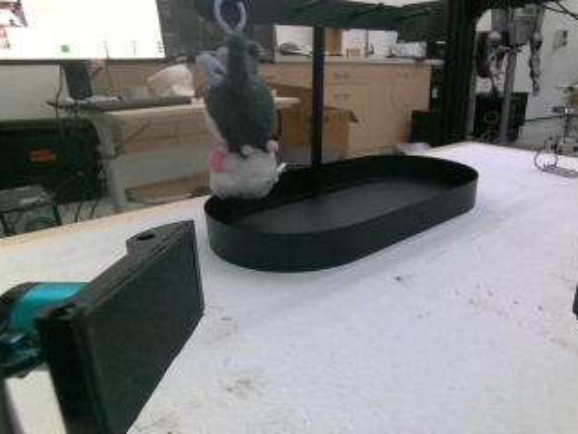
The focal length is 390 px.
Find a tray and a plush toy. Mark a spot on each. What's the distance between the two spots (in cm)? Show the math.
Tray: pixel (344, 207), depth ≈ 39.4 cm
Plush toy: pixel (241, 111), depth ≈ 30.0 cm
Gap across the image ≈ 10.6 cm
Depth gap = 39.4 - 30.0 = 9.4 cm
Total distance = √(gap across the image² + depth gap²) = √(10.6² + 9.4²) = 14.2 cm
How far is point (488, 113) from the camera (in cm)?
406.7
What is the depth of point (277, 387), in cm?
17.1
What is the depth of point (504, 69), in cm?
381.2
